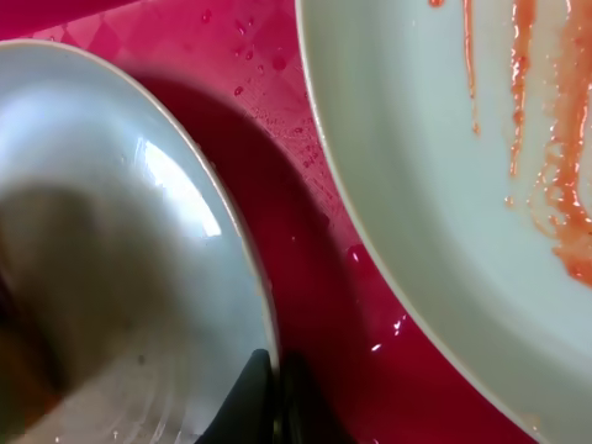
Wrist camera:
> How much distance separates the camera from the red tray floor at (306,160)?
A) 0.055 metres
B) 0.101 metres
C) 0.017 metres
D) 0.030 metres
B
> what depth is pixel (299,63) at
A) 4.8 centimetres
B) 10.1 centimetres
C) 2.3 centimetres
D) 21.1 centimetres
B
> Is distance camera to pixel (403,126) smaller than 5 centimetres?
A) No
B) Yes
A
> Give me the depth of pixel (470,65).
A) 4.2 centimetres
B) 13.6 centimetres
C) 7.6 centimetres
C
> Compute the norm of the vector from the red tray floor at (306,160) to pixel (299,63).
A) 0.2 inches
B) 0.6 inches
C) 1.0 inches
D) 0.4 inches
C
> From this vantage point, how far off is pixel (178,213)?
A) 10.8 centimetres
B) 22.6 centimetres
A
